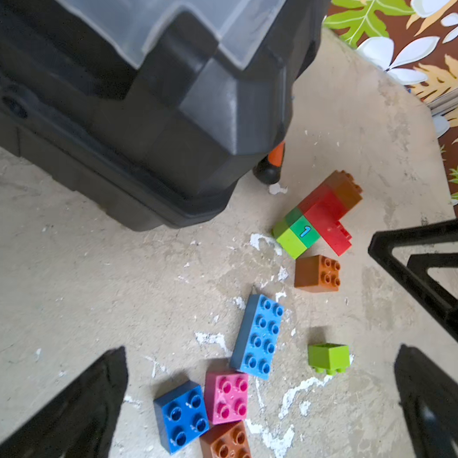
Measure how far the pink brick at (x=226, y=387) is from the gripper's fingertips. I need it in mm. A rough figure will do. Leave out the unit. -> 175
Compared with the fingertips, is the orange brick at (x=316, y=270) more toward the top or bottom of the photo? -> top
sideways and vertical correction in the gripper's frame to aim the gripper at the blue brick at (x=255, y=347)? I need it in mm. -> 9 left, then 140 down
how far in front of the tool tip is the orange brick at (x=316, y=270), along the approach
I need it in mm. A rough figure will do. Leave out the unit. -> 189
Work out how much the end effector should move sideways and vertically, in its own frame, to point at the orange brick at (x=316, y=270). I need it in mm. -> 56 right, then 120 down
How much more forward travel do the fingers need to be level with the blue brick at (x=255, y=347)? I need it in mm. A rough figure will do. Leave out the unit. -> 116
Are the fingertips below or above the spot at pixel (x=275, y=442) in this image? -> above
